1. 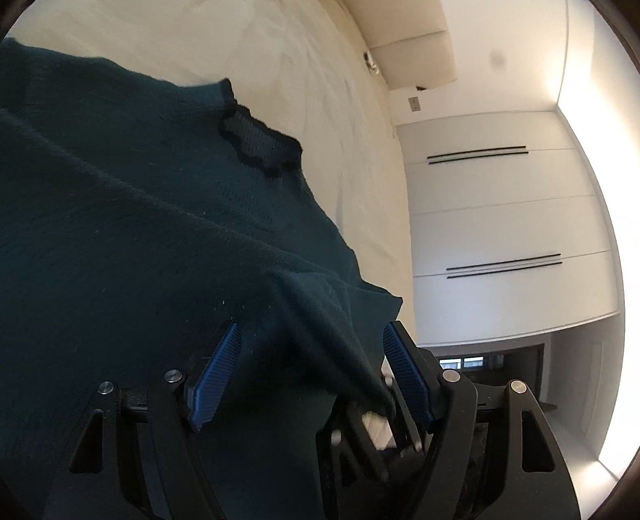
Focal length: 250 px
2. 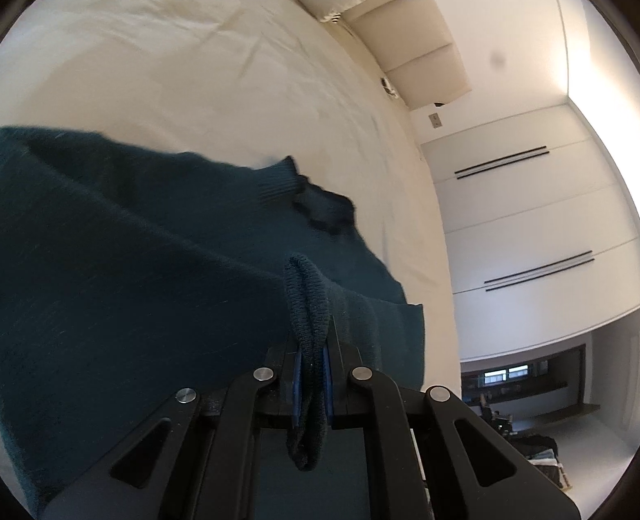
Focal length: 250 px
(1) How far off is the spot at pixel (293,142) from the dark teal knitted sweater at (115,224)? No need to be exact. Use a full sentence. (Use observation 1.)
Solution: In the real scene, the dark teal knitted sweater at (115,224) and the spot at pixel (293,142) are separated by 18 centimeters, point to point.
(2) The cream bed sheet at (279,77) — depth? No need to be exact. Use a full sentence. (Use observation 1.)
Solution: Looking through the camera, the cream bed sheet at (279,77) is about 23 centimeters away.
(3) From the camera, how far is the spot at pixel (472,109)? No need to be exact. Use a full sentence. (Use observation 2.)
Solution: Relative to the camera, the spot at pixel (472,109) sits at a depth of 184 centimeters.
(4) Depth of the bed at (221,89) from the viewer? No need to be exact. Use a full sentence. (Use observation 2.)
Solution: The range from the camera to the bed at (221,89) is 16 centimeters.
